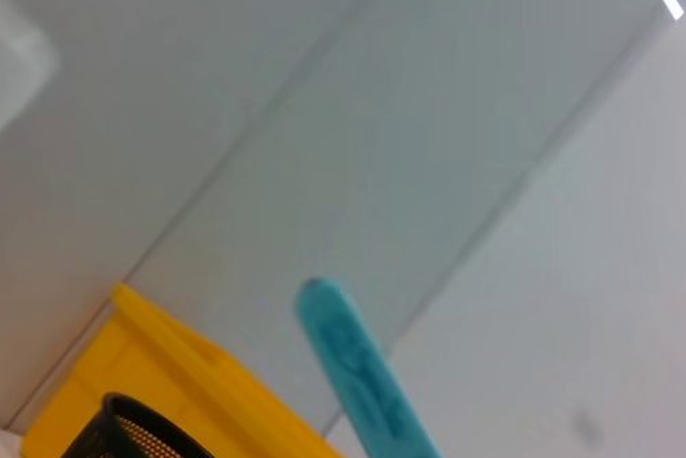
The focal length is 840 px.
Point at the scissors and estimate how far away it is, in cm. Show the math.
Position in the image: (362, 388)
Endpoints: (352, 424), (402, 393)
Size in pixels = sqrt((402 - 352)^2 + (424 - 393)^2) = 59 px
True size: about 1.7 cm
Depth = focal length * true size / size in pixels = 840 * 1.7 / 59 = 24.2 cm
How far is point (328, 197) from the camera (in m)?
0.673
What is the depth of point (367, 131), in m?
0.662
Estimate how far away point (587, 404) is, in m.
0.789
